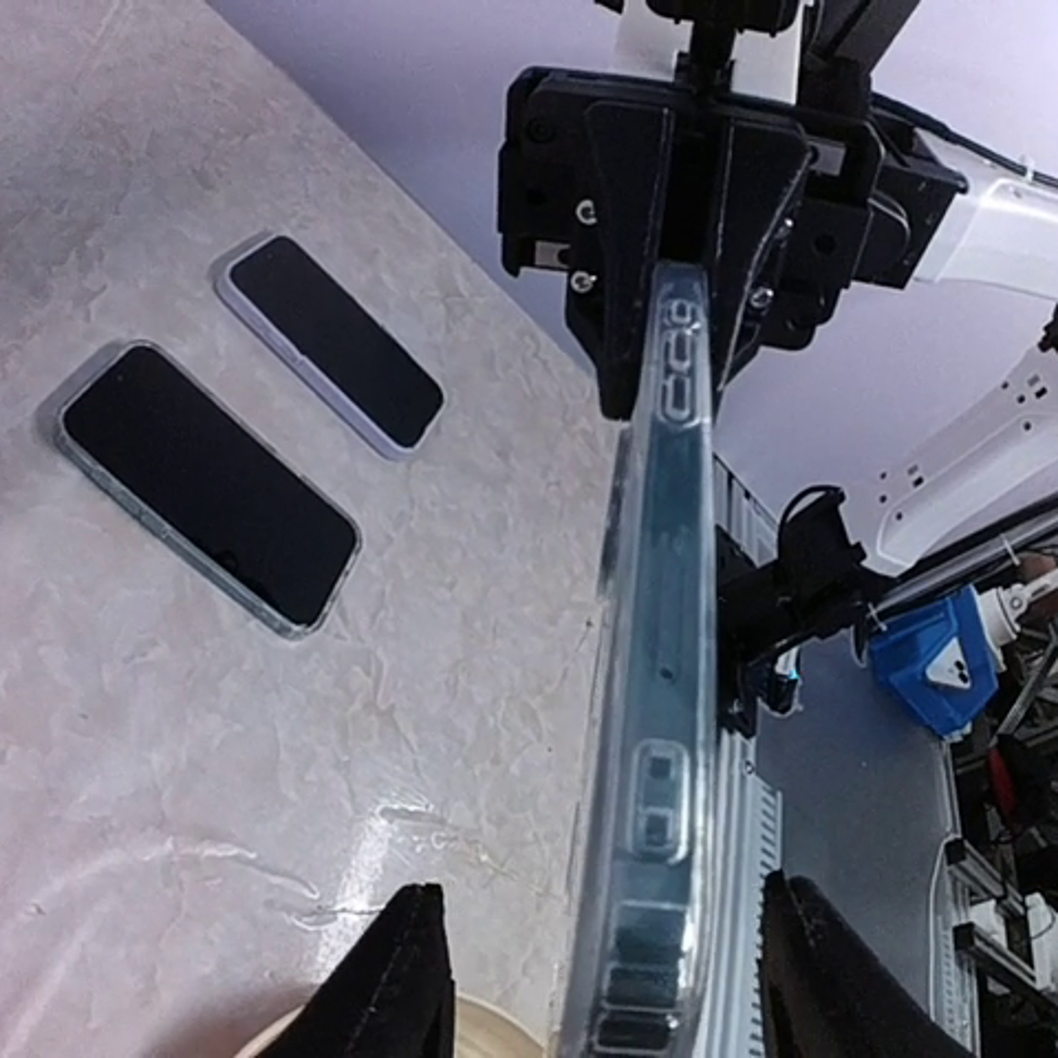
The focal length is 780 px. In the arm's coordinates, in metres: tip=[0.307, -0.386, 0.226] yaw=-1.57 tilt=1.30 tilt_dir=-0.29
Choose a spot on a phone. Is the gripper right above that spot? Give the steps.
Phone: pixel (272, 285)
Going straight down, the gripper lands at: (148, 974)
Error right in the image: about -0.051 m (measured in the arm's xy plane; from this camera angle, the point appears right of the landing spot)
Error up in the image: about 0.343 m
Image right, in the arm's axes = (cos(yaw), sin(yaw)) = (cos(-1.57), sin(-1.57)) = (0.001, -1.000)
Image up, in the arm's axes = (-sin(yaw), cos(yaw)) = (1.000, 0.001)
Move = error right * image right + error up * image up = -0.051 * (0.001, -1.000) + 0.343 * (1.000, 0.001) = (0.343, 0.051) m
Goal = tip + move = (0.307, -0.386) + (0.343, 0.051) = (0.650, -0.335) m
Distance to move = sqrt(0.343^2 + 0.051^2) = 0.347 m
Lined up (within 0.02 m)? 0.347 >= 0.02, so no
